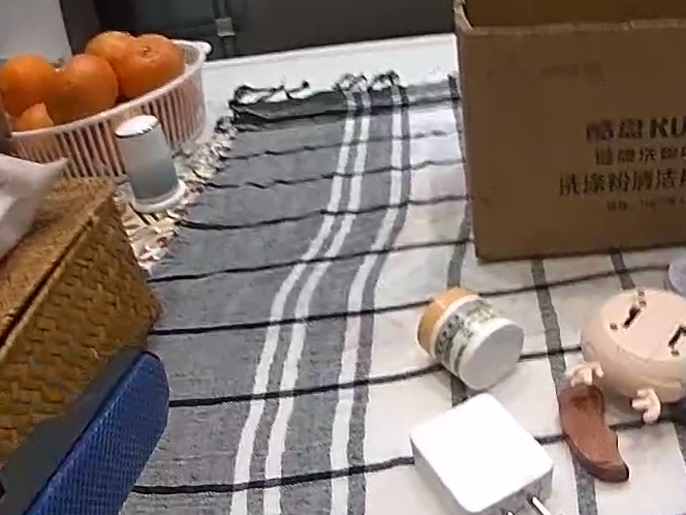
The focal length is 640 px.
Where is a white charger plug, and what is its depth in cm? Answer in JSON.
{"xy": [484, 463], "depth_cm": 24.3}
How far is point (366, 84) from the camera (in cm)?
70.4
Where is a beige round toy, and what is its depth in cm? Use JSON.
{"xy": [649, 342], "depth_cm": 27.6}
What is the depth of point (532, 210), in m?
0.38
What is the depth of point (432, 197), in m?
0.48
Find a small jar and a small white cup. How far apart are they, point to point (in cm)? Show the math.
Small jar: at (470, 337), depth ~ 29.3 cm
Small white cup: at (150, 161), depth ~ 48.6 cm
Difference in the image plane ~ 26.2 cm
Depth difference = 48.6 - 29.3 = 19.3 cm
Total distance = sqrt(difference in the image plane**2 + depth difference**2) = sqrt(26.2**2 + 19.3**2) = 32.5 cm
